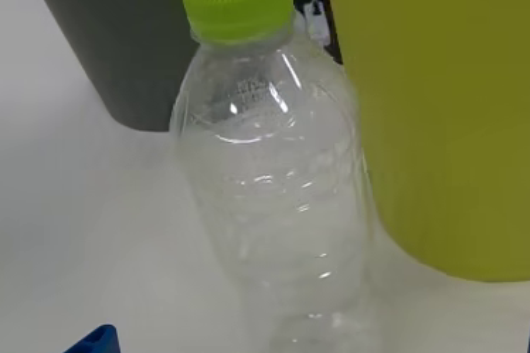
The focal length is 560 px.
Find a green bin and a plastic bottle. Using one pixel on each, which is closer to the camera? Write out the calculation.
Green bin: at (502, 41), depth ~ 20.4 cm
Plastic bottle: at (285, 199), depth ~ 17.6 cm
Depths: 17.6 < 20.4
Closer: plastic bottle
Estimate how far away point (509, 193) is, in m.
0.261
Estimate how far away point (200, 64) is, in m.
0.170
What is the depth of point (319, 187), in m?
0.180
